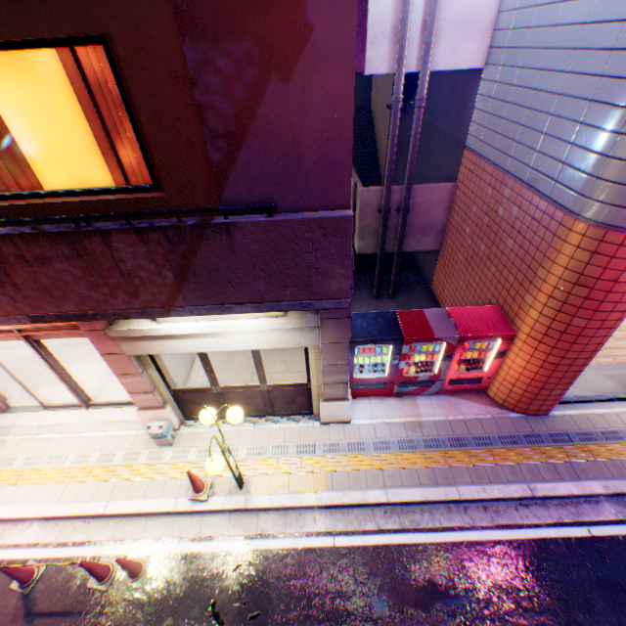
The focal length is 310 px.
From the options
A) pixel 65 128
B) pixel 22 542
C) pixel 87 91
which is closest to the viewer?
pixel 87 91

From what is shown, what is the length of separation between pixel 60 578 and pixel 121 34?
8.25 m

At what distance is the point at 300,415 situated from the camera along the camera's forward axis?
745cm

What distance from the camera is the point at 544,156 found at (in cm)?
536

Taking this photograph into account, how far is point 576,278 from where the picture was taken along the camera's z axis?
5.08m

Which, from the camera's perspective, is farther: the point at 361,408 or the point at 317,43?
the point at 361,408

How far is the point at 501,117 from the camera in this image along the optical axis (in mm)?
6496

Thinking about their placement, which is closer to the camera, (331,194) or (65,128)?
(331,194)

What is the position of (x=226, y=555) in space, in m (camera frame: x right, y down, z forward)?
(-1.56, 4.37, 5.65)

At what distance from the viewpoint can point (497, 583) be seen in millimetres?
5191

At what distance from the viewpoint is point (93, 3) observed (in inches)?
120

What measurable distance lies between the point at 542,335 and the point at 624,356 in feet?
15.6

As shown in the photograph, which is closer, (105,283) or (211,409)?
(105,283)

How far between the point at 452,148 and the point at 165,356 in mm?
9347

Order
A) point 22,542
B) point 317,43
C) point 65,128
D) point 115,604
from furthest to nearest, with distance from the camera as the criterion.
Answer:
point 22,542
point 115,604
point 65,128
point 317,43

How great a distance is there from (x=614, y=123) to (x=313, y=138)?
4276 mm

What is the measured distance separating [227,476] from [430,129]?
1157 cm

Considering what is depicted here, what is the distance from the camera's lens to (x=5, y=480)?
21.8 feet

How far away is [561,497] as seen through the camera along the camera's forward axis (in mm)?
6059

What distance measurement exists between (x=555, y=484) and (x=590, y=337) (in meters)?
2.95

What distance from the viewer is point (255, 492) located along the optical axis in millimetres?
6227

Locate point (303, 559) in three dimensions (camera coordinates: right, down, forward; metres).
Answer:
(-0.16, 4.38, 5.55)

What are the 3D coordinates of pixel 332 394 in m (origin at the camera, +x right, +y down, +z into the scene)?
(0.40, 1.73, 6.63)
